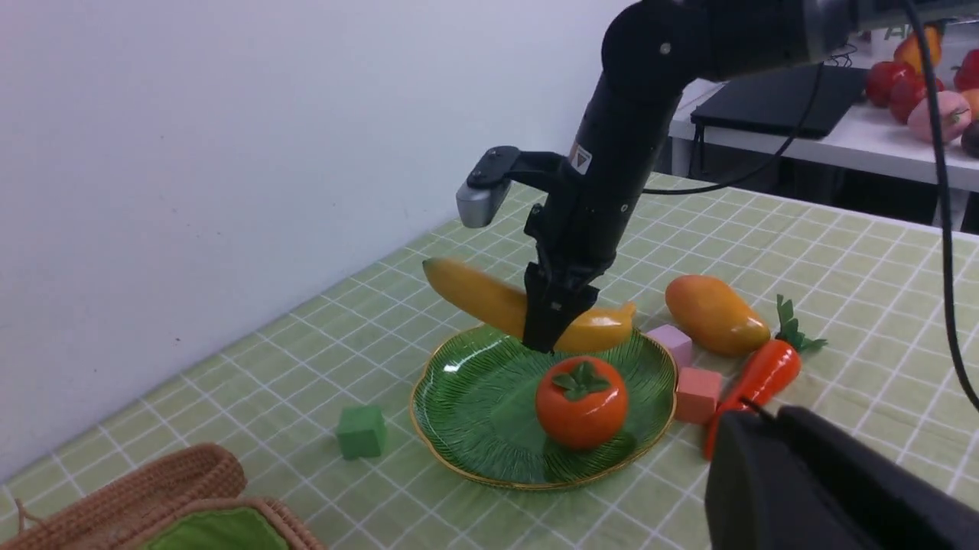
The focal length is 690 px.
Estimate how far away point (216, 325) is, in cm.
83.2
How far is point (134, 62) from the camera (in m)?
0.655
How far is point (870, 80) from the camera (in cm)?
128.4
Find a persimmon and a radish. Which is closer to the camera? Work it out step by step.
Persimmon: at (583, 396), depth ≈ 58.7 cm
Radish: at (953, 104), depth ≈ 106.5 cm
Comparison: 58.7 < 106.5
Answer: persimmon
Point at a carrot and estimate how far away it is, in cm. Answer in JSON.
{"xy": [773, 367], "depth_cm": 63.8}
